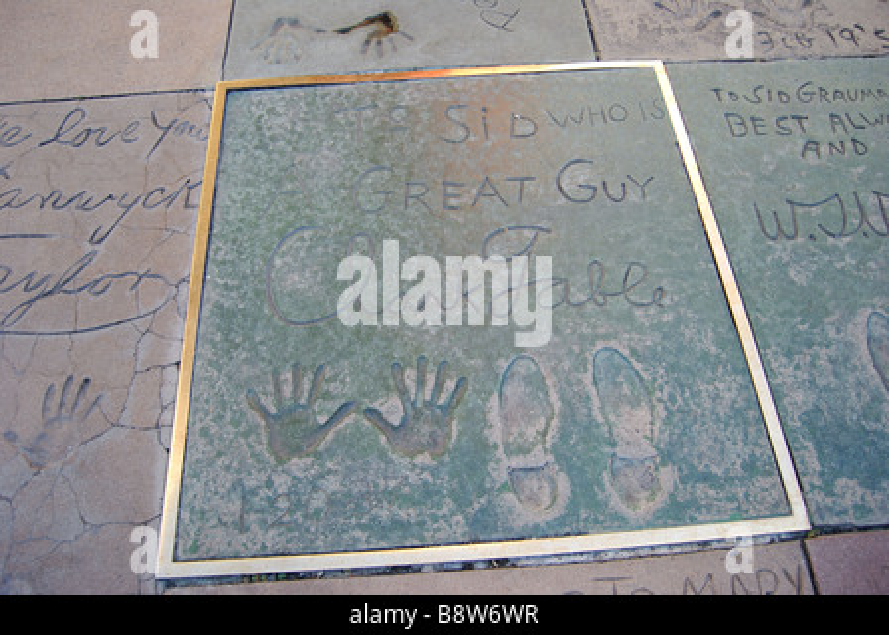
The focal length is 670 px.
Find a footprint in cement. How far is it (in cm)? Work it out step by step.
Location: (630, 433)
Edges: (612, 350), (647, 512)
Size in pixels = sqrt((647 - 612)^2 + (512 - 350)^2) = 166 px
Actual size: about 30.2 cm
Depth = focal length * actual size / size in pixels = 670 * 30.2 / 166 = 121.9 cm
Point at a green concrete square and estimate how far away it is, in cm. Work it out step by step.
Location: (483, 395)
Edges: (191, 318), (733, 324)
Size in pixels = sqrt((733 - 191)^2 + (324 - 318)^2) = 542 px
Actual size: about 103.9 cm
Depth = focal length * actual size / size in pixels = 670 * 103.9 / 542 = 128.4 cm
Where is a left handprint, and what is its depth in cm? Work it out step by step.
Location: (296, 417)
Edges: (274, 459), (322, 366)
Size in pixels = sqrt((322 - 274)^2 + (459 - 366)^2) = 105 px
Actual size: about 19.2 cm
Depth = focal length * actual size / size in pixels = 670 * 19.2 / 105 = 122.5 cm
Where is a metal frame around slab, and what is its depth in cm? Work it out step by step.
Location: (471, 548)
Edges: (179, 381), (768, 387)
Size in pixels = sqrt((768 - 179)^2 + (387 - 381)^2) = 589 px
Actual size: about 100.8 cm
Depth = focal length * actual size / size in pixels = 670 * 100.8 / 589 = 114.7 cm
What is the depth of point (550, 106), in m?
1.53
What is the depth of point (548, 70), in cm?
157.6
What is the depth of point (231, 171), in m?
1.47
